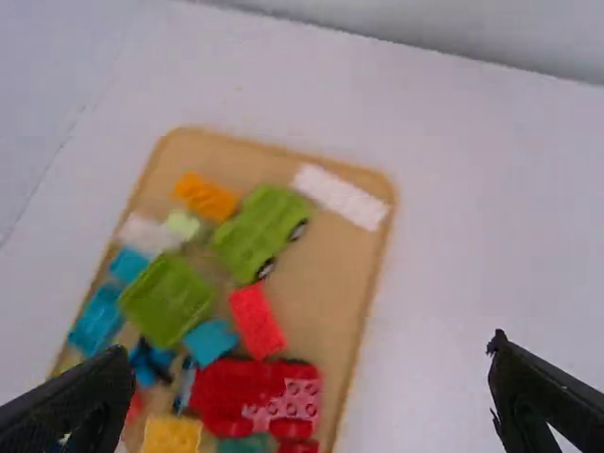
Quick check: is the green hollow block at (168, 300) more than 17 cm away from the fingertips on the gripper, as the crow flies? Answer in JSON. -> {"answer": true}
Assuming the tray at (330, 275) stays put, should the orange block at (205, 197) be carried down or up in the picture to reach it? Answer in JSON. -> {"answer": "down"}
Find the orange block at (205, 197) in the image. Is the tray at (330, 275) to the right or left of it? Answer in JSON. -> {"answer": "right"}
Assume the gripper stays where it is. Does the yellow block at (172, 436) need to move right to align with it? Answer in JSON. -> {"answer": true}
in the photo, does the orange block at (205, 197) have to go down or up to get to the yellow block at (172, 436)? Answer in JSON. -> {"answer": "down"}
